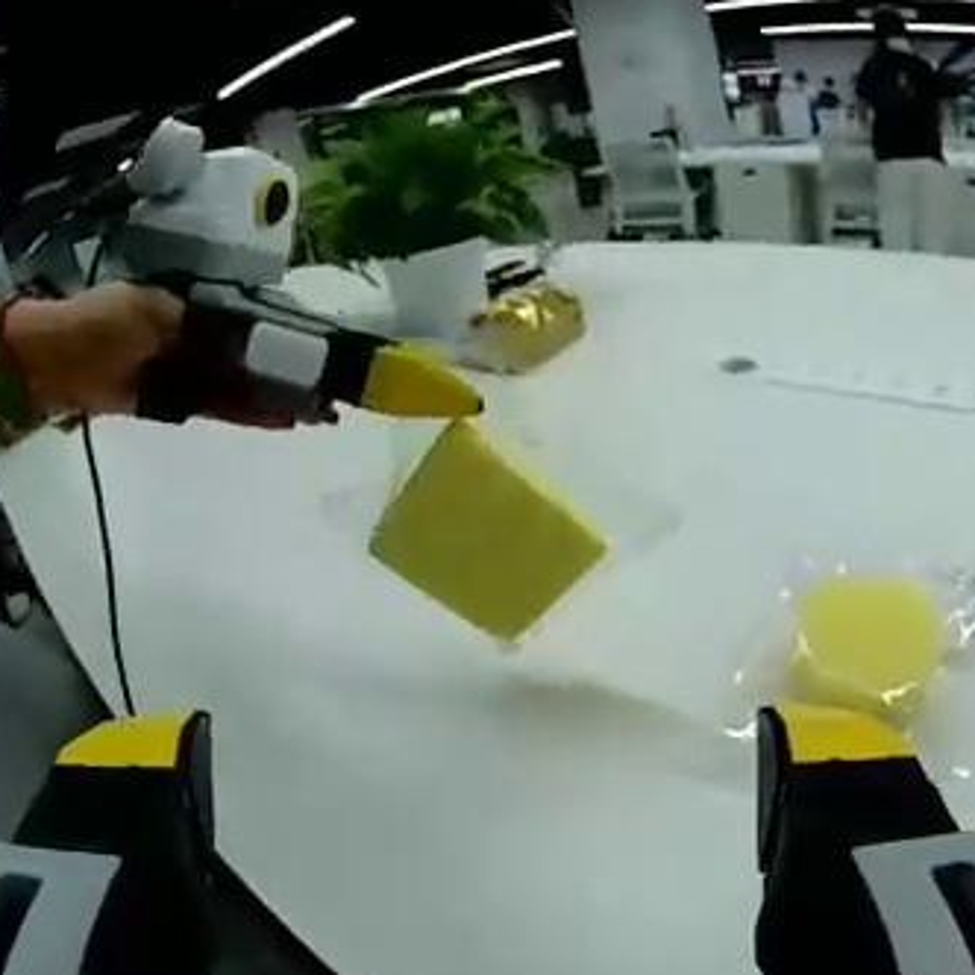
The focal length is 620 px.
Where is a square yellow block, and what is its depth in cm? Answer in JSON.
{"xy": [486, 530], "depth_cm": 25.8}
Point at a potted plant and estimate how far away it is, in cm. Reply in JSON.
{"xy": [436, 192], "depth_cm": 77.4}
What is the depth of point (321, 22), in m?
4.30
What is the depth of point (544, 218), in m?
0.88
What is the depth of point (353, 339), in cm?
24.9
